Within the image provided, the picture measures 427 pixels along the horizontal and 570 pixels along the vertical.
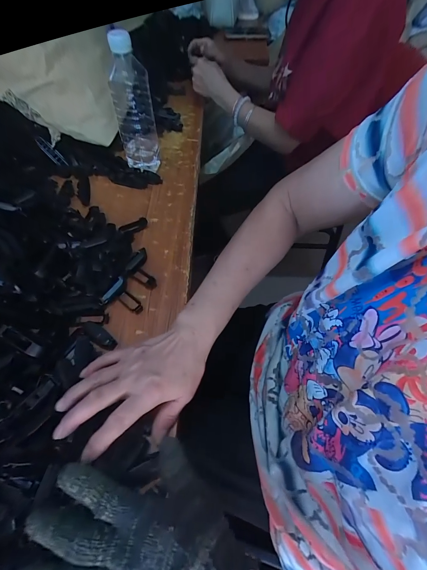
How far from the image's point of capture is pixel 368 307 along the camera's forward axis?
22.7 centimetres

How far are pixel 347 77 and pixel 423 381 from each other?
1.888 ft

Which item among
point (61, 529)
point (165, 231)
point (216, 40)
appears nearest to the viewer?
point (61, 529)

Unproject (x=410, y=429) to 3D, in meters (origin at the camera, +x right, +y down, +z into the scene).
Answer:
(0.137, 0.101, 0.184)

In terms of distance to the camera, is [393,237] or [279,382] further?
[279,382]

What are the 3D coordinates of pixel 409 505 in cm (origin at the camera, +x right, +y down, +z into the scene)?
(12.8, 14.3, 17.3)

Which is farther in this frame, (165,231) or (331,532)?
(165,231)

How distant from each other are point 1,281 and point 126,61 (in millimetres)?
386

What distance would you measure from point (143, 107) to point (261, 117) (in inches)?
11.66

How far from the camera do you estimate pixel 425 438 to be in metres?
0.175

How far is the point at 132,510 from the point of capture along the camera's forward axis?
231mm

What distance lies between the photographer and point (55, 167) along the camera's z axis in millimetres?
538

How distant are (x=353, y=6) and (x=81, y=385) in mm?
628

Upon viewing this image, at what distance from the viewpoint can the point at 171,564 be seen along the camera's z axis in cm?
21.3

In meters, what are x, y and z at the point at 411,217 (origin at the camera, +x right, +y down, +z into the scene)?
(0.146, -0.049, 0.195)

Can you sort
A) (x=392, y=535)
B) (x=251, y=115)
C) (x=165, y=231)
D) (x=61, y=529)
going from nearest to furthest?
1. (x=392, y=535)
2. (x=61, y=529)
3. (x=165, y=231)
4. (x=251, y=115)

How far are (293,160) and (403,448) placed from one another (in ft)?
2.087

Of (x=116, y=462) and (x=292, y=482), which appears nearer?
(x=116, y=462)

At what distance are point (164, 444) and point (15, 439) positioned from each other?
0.503 feet

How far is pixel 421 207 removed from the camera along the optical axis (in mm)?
189

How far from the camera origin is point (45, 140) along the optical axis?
0.533m

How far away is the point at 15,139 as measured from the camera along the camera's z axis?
50.7 centimetres

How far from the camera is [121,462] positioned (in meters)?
0.284
